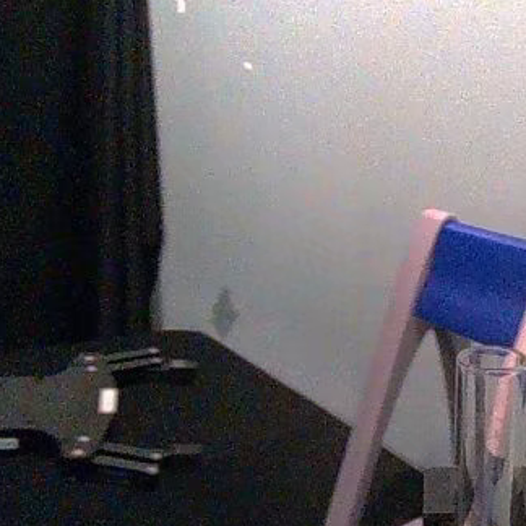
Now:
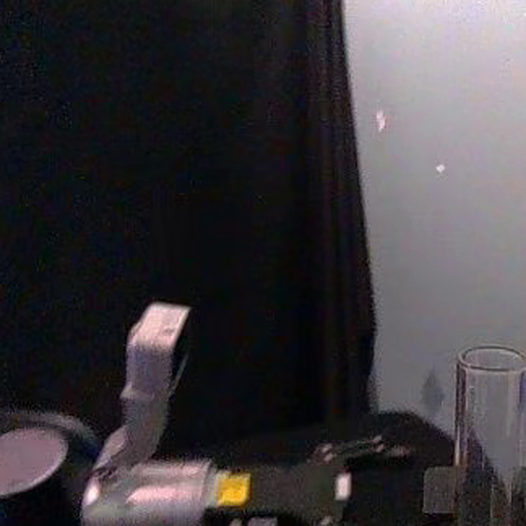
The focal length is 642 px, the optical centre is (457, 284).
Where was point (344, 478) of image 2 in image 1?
[110, 392]
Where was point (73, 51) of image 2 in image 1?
out of view
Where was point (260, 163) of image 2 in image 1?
[22, 27]
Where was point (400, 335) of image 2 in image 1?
[191, 247]
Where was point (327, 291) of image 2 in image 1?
[105, 192]
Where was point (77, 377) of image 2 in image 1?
out of view
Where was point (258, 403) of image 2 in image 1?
[12, 315]
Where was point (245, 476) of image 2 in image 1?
out of view
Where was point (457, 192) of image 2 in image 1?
[265, 93]
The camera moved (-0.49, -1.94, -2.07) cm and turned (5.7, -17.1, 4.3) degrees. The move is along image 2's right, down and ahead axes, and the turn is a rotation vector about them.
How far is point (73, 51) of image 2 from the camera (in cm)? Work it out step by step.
Same point in image 1: out of view, so can't triangulate
Estimated depth ≈ 85.1 cm
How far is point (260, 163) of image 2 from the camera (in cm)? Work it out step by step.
Same point in image 1: (22, 27)
Lens distortion: too large to triangulate
Estimated depth ≈ 99.8 cm
